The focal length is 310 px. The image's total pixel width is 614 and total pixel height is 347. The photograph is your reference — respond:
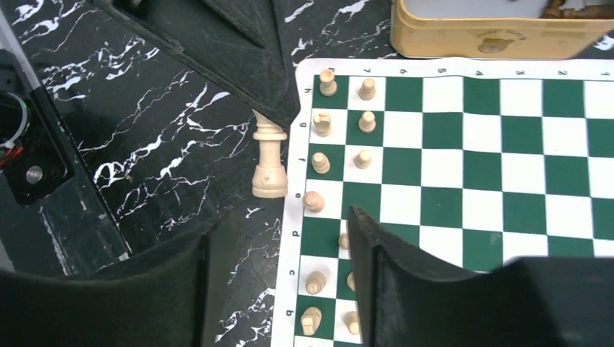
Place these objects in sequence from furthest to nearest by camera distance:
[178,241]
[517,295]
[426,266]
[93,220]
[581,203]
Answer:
[93,220]
[581,203]
[178,241]
[426,266]
[517,295]

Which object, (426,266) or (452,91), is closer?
(426,266)

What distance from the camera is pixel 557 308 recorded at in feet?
0.13

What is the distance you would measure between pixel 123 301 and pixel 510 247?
30.8cm

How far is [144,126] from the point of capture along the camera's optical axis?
13.73 inches

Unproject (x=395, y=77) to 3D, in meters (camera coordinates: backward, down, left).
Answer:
(-0.318, -0.101, -0.090)

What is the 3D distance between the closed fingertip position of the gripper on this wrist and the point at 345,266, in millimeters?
167

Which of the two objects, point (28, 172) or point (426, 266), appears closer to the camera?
point (426, 266)

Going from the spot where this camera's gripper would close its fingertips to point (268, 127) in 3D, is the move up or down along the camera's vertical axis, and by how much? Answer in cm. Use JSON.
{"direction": "up", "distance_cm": 4.1}

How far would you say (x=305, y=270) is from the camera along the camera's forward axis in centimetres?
30.0

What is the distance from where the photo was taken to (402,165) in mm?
303

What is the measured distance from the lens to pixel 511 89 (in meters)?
0.30

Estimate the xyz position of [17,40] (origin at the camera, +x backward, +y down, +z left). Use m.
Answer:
(-0.393, -0.171, 0.366)

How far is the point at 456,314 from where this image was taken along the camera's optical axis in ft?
0.20

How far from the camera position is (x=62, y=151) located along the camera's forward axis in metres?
0.36

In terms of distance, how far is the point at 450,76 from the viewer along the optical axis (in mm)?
310

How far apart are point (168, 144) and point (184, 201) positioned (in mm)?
67

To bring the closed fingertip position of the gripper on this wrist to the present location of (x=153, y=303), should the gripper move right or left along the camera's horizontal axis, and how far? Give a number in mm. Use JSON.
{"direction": "left", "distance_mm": 33}

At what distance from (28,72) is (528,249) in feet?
1.91

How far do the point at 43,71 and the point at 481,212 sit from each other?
0.52m

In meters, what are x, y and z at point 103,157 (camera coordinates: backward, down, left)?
(-0.350, -0.022, 0.229)

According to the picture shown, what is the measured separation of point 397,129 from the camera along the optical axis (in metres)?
0.31

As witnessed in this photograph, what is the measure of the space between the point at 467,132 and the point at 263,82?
240mm

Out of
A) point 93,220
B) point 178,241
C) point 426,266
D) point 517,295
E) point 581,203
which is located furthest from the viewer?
point 93,220

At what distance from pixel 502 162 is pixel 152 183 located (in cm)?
35.3

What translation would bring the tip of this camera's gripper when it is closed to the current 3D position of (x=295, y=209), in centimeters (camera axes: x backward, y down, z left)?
(-16.1, 1.5, 0.4)

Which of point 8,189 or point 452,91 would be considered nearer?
point 452,91
